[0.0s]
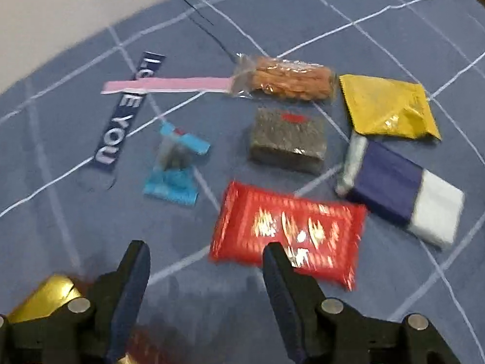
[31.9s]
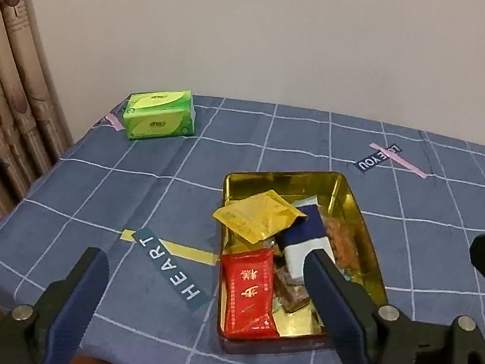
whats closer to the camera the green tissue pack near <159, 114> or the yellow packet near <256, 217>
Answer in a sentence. Looking at the green tissue pack near <159, 114> and the yellow packet near <256, 217>, the camera sits closer to the yellow packet.
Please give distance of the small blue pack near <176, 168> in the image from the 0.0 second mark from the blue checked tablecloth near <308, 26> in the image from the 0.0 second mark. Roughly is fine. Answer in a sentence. The estimated distance from the blue checked tablecloth near <308, 26> in the image from the 0.0 second mark to the small blue pack near <176, 168> in the image from the 0.0 second mark is 23 centimetres.
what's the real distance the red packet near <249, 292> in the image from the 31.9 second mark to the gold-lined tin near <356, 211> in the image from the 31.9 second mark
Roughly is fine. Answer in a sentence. The distance from the red packet near <249, 292> in the image from the 31.9 second mark to the gold-lined tin near <356, 211> in the image from the 31.9 second mark is 17 centimetres.
